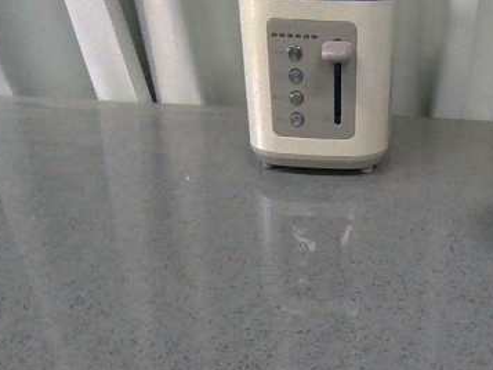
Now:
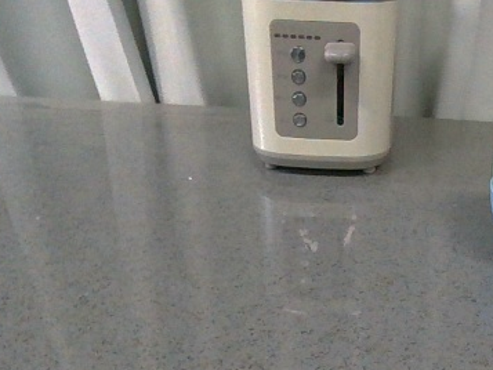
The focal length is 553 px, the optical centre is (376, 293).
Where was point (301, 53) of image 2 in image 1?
[298, 52]
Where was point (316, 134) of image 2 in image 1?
[314, 133]
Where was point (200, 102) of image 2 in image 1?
[198, 102]
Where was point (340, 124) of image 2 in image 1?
[337, 124]
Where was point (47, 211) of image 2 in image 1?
[43, 211]
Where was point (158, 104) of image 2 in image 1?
[155, 103]
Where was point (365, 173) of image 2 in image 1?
[362, 172]
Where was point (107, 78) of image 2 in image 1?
[103, 77]
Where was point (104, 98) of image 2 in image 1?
[101, 98]
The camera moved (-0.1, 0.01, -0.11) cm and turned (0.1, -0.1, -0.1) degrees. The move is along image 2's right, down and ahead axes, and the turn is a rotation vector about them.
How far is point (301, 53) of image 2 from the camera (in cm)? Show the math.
Same point in image 1: (298, 52)
Lens distortion: small
With the camera's turn undone = (298, 52) rotated by (-0.1, 0.1, 0.1) degrees = (299, 53)
Parallax in x = 299 - 301 = -2 px, too small to triangulate
Depth ≈ 51.7 cm
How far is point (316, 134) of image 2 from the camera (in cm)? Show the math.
Same point in image 1: (314, 133)
Lens distortion: small
With the camera's turn undone = (314, 133) rotated by (-0.1, 0.1, 0.1) degrees = (315, 134)
Parallax in x = 315 - 316 = -1 px, too small to triangulate
Depth ≈ 55.7 cm
